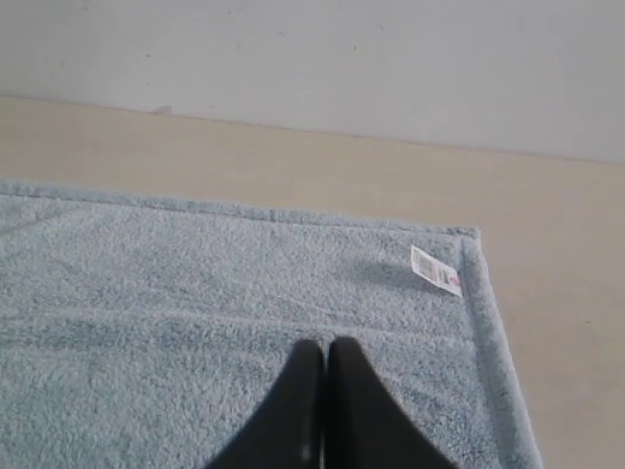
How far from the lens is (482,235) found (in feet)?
1.69

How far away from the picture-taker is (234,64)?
63.1 centimetres

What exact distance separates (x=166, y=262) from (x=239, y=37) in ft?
0.92

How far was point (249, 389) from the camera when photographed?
352 mm

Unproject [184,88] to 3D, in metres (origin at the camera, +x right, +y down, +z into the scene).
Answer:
(-0.141, -0.161, 0.655)

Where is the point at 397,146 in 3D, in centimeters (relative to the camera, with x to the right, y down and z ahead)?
(9.5, -9.9, 65.7)

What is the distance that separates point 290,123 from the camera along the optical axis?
0.67 metres

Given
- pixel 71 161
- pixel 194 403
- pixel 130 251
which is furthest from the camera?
pixel 71 161

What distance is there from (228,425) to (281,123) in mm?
409

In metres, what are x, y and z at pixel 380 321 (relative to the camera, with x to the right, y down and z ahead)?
(0.047, 0.060, 0.409)

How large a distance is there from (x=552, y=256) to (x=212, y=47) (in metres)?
0.40

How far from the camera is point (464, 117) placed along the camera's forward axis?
0.64 m

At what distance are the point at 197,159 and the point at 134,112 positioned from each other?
0.14 metres

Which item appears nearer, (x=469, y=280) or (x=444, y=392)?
(x=444, y=392)

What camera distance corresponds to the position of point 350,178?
1.917 ft

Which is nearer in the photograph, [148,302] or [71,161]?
[148,302]

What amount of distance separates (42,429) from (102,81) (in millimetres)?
445

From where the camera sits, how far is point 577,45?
1.892 ft

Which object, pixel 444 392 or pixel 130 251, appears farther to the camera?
pixel 130 251

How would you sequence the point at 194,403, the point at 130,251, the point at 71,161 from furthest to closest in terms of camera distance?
1. the point at 71,161
2. the point at 130,251
3. the point at 194,403

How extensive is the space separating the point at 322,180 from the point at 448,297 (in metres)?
0.19

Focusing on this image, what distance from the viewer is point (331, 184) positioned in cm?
57.2

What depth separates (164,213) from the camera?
19.95 inches
